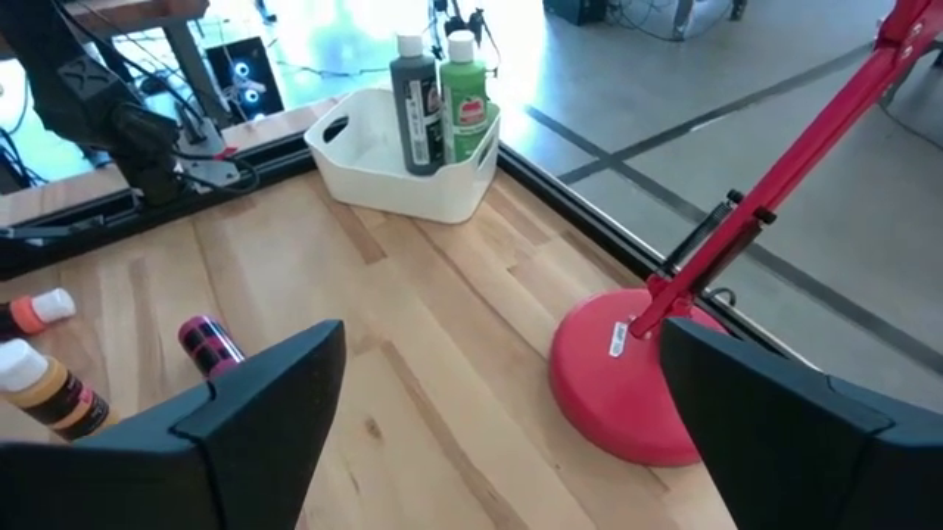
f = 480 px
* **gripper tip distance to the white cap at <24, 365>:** 14 inches.
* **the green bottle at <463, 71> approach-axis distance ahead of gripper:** 17 inches.
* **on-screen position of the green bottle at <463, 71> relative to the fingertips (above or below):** Above.
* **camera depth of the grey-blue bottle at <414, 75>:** 20 inches.
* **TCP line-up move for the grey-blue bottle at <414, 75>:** 3 inches left, then 2 inches up.
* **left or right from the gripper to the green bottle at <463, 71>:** Left.
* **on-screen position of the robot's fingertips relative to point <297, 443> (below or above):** Above.
